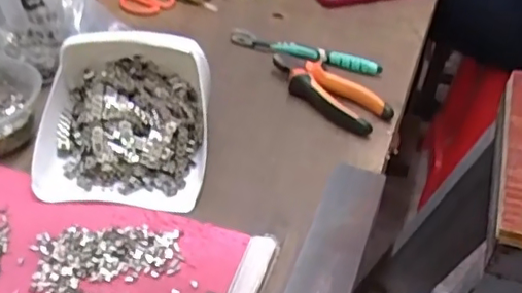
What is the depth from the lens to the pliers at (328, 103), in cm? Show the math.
Edges: (272, 55), (389, 121)
Physical size across the view ~ 14.8 cm
Apparent size = sqrt((389 - 272)**2 + (121 - 55)**2) = 134 px
Focal length ~ 610 px
Distance from the camera = focal length * physical size / apparent size = 610 * 14.8 / 134 = 67.4 cm
